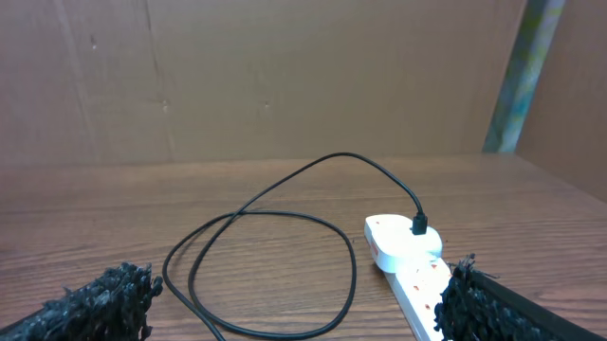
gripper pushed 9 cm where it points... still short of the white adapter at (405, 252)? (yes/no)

yes

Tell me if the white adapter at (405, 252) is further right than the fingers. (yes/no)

yes

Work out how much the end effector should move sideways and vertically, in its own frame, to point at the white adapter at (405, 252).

10.3 cm right and 13.2 cm down

